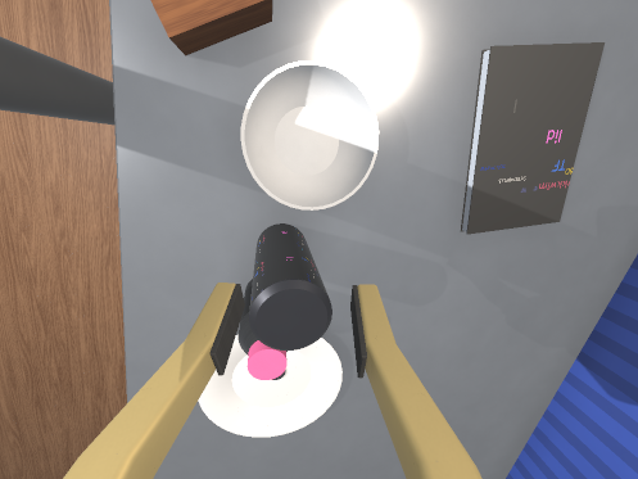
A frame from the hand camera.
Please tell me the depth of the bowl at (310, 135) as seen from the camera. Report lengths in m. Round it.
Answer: 0.26 meters
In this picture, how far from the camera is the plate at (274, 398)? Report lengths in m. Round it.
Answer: 0.35 meters
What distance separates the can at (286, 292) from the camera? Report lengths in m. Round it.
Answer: 0.16 meters
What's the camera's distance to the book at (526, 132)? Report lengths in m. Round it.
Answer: 0.29 meters
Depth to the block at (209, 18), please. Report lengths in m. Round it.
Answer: 0.19 meters
